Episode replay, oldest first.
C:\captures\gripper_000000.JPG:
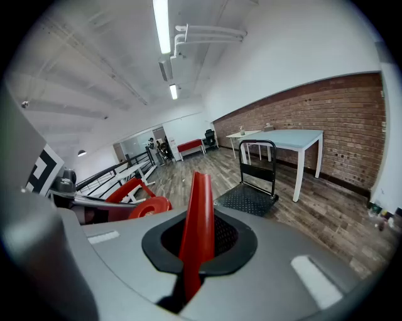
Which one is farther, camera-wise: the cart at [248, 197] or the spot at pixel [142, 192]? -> the spot at pixel [142, 192]
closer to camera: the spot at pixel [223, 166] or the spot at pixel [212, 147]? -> the spot at pixel [223, 166]
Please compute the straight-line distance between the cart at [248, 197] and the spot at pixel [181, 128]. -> 4.54 m
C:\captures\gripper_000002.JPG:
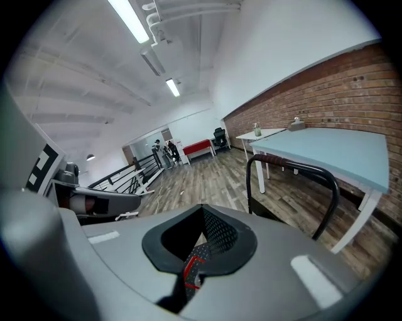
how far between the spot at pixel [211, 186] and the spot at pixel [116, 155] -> 5.57 m
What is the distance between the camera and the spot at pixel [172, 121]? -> 4.20 m
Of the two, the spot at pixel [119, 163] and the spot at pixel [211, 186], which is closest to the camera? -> the spot at pixel [211, 186]
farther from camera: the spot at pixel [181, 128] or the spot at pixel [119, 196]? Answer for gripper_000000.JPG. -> the spot at pixel [181, 128]
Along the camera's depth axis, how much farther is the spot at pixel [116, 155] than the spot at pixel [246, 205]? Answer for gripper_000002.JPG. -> 3.09 m
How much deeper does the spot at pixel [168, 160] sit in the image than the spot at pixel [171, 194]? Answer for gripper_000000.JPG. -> 3.49 m
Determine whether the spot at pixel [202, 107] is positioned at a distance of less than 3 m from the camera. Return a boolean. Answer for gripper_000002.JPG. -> false
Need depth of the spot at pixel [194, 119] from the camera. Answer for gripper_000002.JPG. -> 4.24 m
